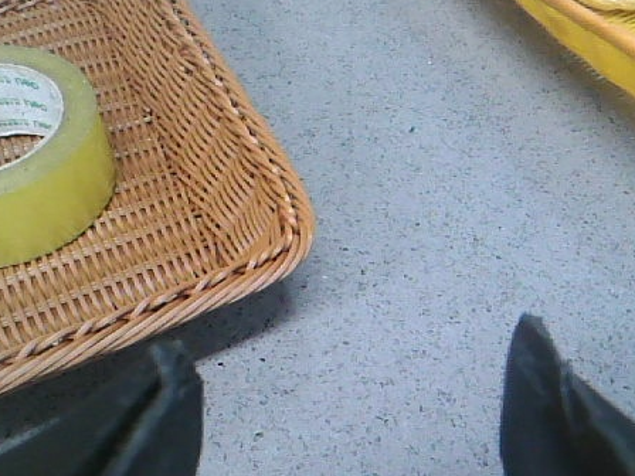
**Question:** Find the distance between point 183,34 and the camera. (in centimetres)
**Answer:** 38.7 cm

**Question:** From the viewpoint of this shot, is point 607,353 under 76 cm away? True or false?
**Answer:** true

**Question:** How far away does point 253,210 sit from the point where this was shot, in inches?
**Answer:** 13.4 in

